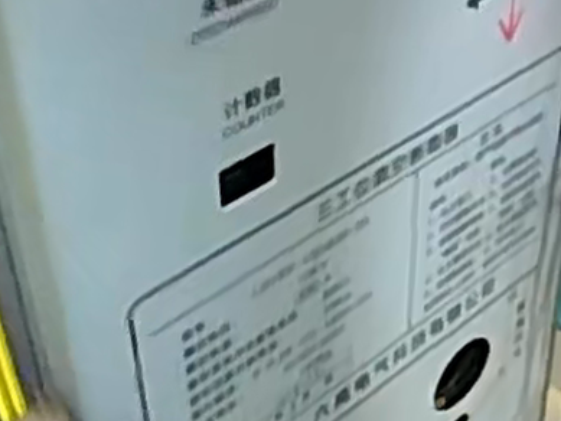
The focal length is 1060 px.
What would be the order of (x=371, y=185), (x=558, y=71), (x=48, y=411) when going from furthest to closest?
1. (x=558, y=71)
2. (x=371, y=185)
3. (x=48, y=411)

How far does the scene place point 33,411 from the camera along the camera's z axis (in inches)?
13.28

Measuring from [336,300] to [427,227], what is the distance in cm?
5.3

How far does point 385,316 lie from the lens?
447 mm

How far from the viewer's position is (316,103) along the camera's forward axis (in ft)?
1.146

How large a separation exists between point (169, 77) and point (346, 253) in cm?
12.9

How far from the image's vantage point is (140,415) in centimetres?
35.8

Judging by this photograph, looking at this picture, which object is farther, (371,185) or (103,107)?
(371,185)

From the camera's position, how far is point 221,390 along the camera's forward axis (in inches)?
15.20

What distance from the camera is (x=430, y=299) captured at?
0.466 meters

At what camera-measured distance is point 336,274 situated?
1.330ft

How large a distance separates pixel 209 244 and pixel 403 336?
14.8cm

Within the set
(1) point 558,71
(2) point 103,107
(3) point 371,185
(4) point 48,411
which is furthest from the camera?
(1) point 558,71

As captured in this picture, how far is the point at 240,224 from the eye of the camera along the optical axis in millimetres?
350

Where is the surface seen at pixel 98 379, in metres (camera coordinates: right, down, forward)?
(-0.057, 0.053, 0.340)

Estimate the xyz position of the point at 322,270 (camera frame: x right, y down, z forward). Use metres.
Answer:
(0.016, 0.022, 0.397)

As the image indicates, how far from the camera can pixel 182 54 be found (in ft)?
0.986

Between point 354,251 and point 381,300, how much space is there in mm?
42

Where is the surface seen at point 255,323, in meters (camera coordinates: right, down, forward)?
(-0.009, 0.040, 0.383)

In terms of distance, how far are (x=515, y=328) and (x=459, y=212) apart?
120mm

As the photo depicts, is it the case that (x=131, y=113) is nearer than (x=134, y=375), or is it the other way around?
(x=131, y=113)

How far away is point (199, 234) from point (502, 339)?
250 mm

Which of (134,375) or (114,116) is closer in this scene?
(114,116)
